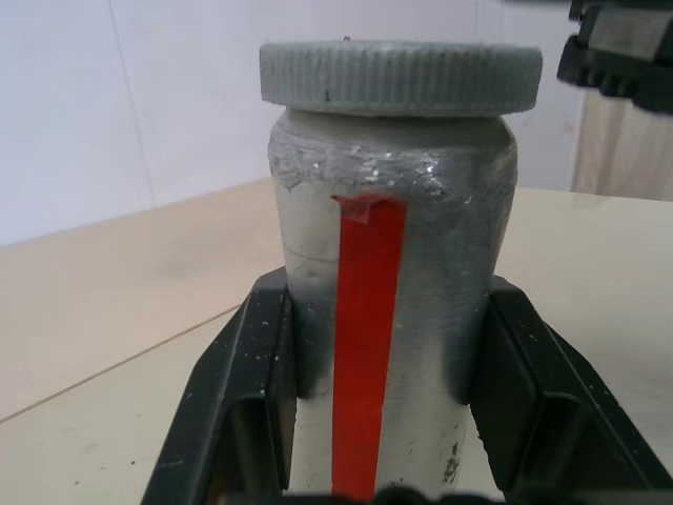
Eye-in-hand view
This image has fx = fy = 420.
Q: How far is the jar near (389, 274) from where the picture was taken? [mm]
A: Somewhere near 62mm.
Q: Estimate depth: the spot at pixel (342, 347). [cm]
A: Roughly 6.7cm from the viewpoint.
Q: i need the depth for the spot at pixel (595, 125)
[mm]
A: 776mm or so.
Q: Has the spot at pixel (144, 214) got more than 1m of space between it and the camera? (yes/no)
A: no
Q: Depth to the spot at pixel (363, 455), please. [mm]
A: The spot at pixel (363, 455) sits about 76mm away.
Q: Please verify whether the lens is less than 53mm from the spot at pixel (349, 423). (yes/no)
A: no
